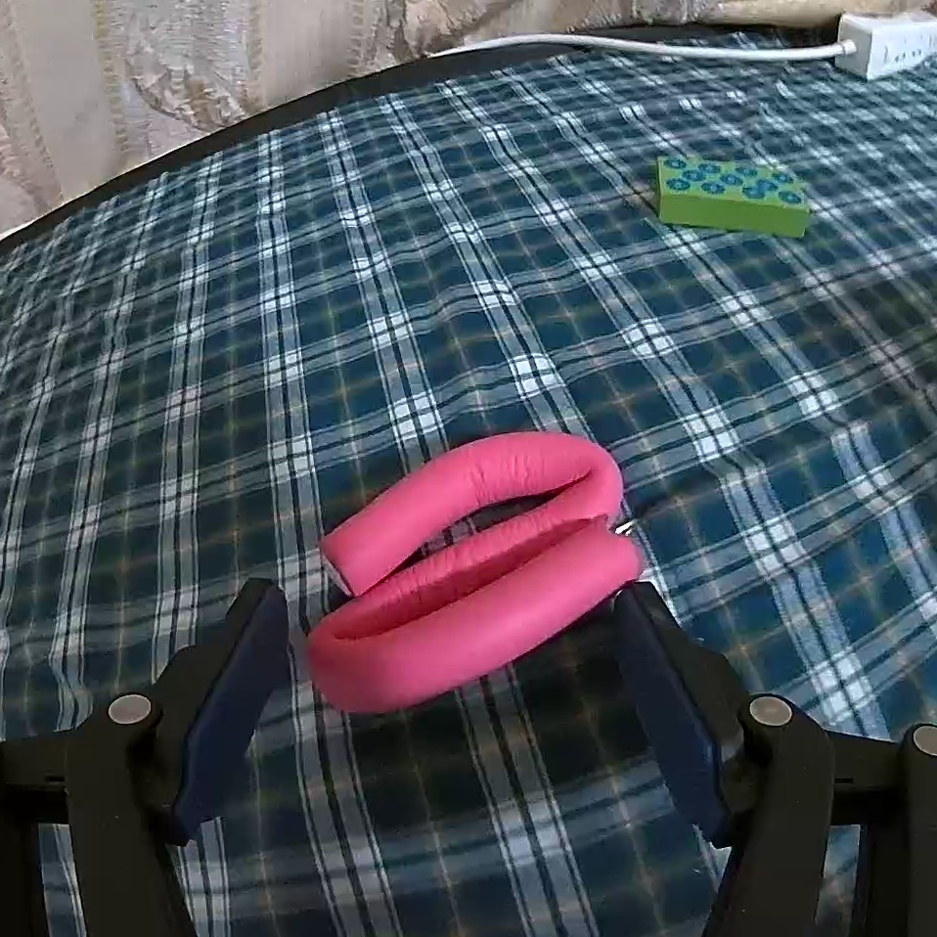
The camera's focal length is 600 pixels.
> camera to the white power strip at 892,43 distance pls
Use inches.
10.9 inches
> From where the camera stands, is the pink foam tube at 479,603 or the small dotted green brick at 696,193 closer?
the pink foam tube
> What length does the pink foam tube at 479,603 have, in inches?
3.0 inches
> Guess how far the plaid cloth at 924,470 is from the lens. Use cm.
13.0 centimeters
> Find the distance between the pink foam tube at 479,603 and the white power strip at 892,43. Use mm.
474 millimeters
